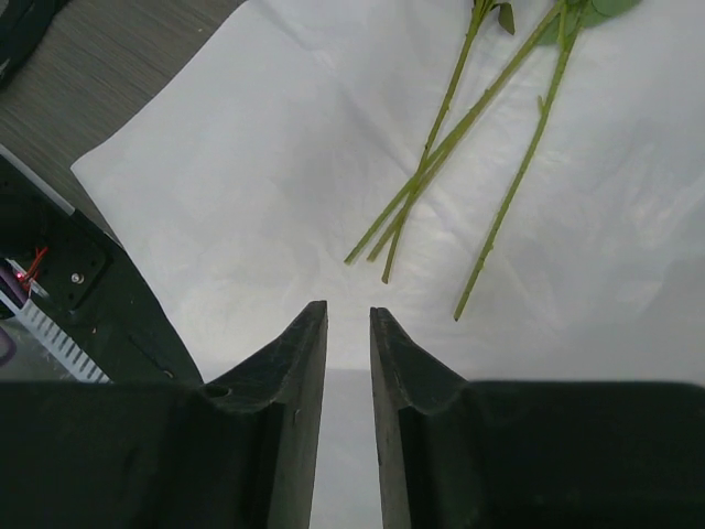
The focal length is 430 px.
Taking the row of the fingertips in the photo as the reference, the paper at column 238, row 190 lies above it.
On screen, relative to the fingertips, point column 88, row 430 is lower.
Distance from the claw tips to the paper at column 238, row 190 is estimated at 278 millimeters.
